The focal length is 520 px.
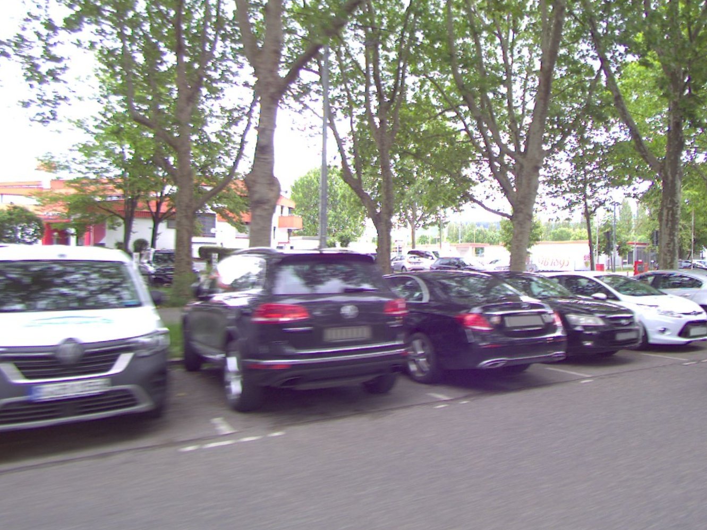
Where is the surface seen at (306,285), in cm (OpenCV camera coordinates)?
(-47, 20, 529)

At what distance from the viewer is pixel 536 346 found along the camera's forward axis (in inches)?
251

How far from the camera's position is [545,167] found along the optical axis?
1130 inches

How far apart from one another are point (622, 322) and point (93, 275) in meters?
7.56

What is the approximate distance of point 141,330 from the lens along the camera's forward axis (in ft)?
16.1

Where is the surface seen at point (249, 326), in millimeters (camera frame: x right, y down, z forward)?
(-984, 563, 5075)

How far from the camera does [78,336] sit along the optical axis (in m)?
4.45

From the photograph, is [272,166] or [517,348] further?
[272,166]

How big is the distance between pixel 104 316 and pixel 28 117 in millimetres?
20835

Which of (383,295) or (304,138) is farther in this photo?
(304,138)

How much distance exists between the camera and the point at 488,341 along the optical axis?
6.15 meters

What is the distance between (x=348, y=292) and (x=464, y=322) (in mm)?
1643

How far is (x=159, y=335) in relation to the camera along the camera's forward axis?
516 cm

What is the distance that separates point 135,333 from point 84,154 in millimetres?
29115

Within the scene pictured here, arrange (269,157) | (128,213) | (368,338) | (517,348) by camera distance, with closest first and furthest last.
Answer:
(368,338) < (517,348) < (269,157) < (128,213)

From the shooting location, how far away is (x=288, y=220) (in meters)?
57.4

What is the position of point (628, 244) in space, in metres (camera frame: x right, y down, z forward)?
(35.79, -2.61, 66.23)

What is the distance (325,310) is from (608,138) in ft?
86.9

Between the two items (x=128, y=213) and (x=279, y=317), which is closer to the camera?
(x=279, y=317)

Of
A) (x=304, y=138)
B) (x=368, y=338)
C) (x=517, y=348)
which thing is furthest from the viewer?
(x=304, y=138)

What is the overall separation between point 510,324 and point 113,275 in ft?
16.4

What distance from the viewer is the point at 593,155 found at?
27.7 metres

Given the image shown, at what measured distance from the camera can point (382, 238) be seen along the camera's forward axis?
1994cm
